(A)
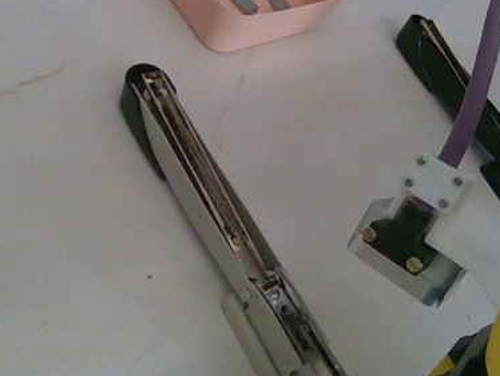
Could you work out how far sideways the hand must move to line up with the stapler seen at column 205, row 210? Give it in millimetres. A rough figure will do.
16 millimeters to the left, roughly.
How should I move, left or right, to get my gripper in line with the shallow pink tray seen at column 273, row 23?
It's right for the shallow pink tray seen at column 273, row 23.
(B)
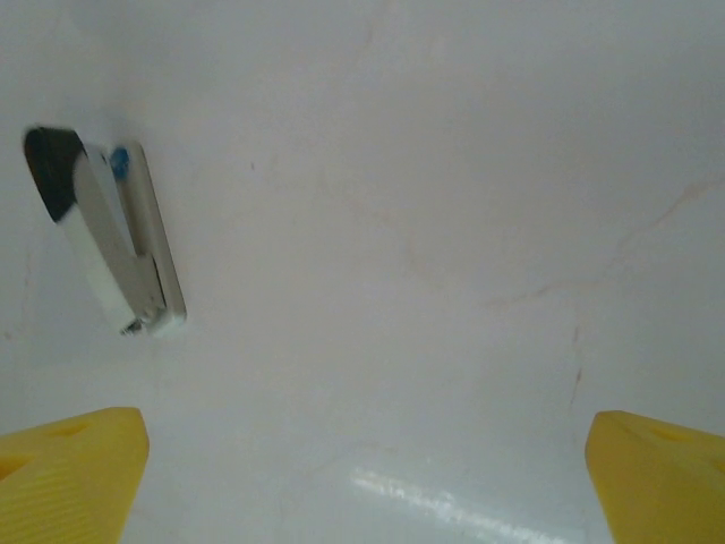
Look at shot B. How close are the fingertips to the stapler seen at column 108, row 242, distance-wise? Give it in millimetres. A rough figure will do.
Close to 241 millimeters.
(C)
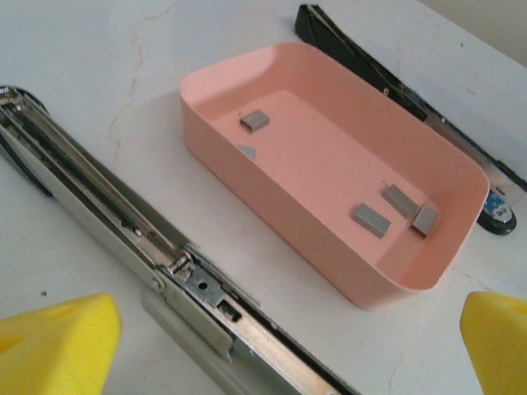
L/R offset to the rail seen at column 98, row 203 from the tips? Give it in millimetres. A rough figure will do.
About 89 millimeters to the left, I think.
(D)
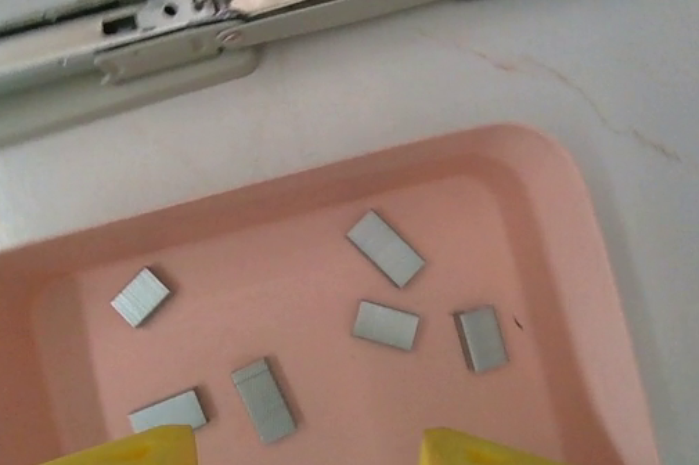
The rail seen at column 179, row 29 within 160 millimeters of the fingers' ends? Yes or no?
yes
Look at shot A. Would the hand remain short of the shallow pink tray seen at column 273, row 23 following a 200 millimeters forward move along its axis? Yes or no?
yes
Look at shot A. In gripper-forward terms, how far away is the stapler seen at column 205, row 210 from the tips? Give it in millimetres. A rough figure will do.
Estimated 162 millimeters.
